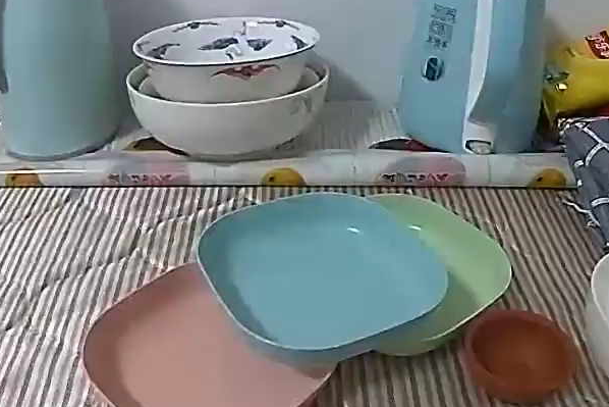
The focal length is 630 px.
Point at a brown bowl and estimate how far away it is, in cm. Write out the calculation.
Position in the image: (519, 354)
Opposite edges: (464, 353), (578, 362)
Span in pixels = sqrt((578 - 464)^2 + (362 - 353)^2) = 114 px
True span ≈ 7.2 cm
Depth = focal length * true span / span in pixels = 630 * 7.2 / 114 = 39.8 cm
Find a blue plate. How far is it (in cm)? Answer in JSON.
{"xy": [321, 277], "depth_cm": 40.4}
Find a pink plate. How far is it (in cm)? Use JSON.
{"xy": [183, 374], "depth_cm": 36.7}
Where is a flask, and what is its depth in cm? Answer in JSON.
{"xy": [46, 38], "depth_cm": 48.6}
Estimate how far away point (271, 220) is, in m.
0.424
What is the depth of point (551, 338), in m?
0.395
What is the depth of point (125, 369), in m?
0.363
